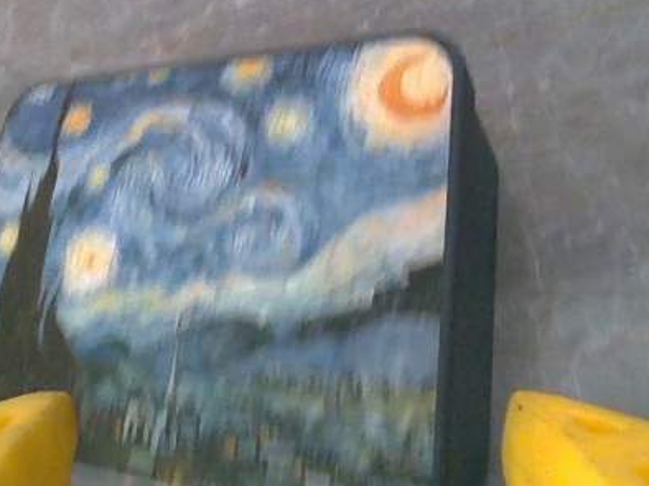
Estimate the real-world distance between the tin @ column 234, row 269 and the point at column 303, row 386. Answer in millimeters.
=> 38
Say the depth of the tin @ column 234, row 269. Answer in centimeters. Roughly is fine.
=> 18
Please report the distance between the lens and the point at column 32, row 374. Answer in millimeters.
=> 195
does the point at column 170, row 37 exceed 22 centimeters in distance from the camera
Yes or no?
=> Yes.
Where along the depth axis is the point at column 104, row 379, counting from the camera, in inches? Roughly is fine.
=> 7
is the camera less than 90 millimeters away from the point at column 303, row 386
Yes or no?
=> No.
